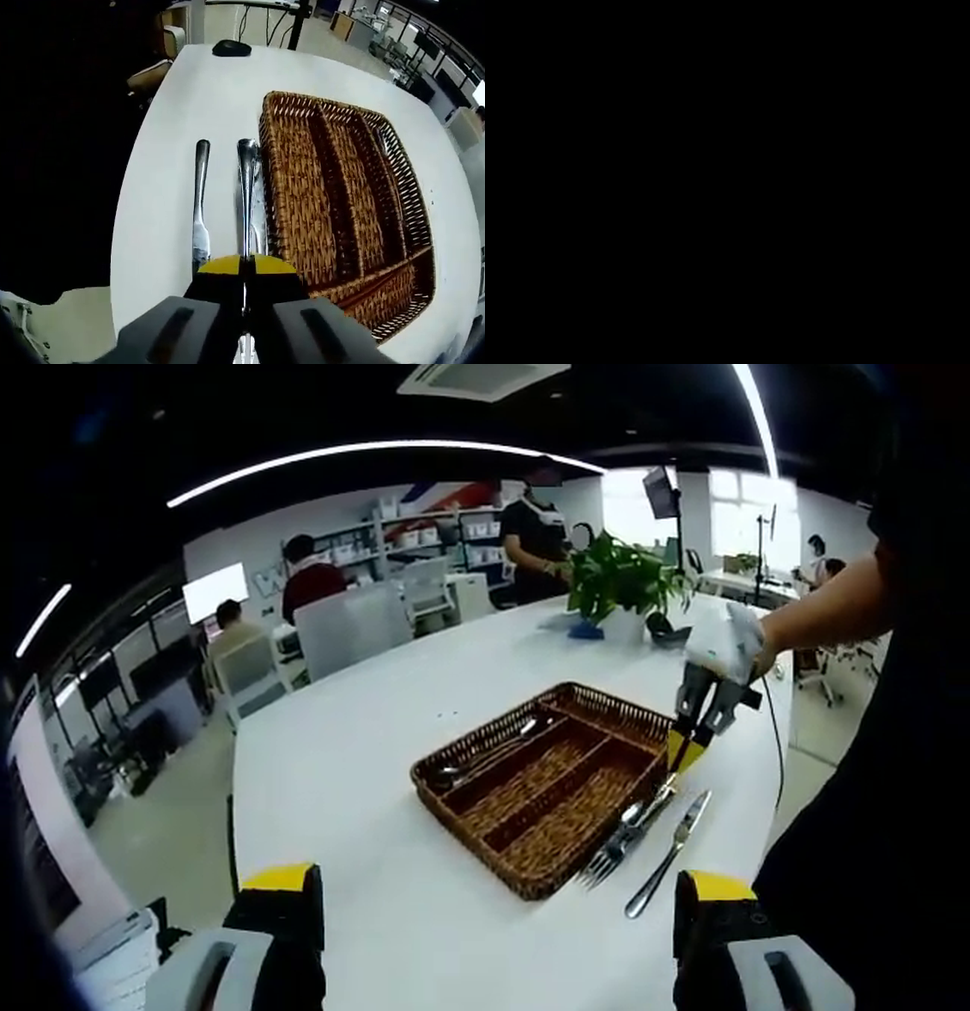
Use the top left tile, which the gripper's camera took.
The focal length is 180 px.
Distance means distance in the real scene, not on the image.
Between the point at <375, 286> and the point at <378, 118>, how far is it?
Answer: 290 millimetres.
Distance of the point at <176, 262> relative to the point at <200, 173>?
Answer: 114 millimetres.
Depth check: is the point at <378, 118> in front of the point at <375, 286> from the camera's point of view?
Answer: No.
How much further away from here is the point at <351, 52> than the point at <280, 192>?
Answer: 2473 millimetres.
Let me know the depth of the point at <176, 262>.
Answer: 181 millimetres.
distance camera the point at <200, 173>
Answer: 227 millimetres.
what is distance of the point at <129, 222> to the camera
Answer: 191 millimetres.
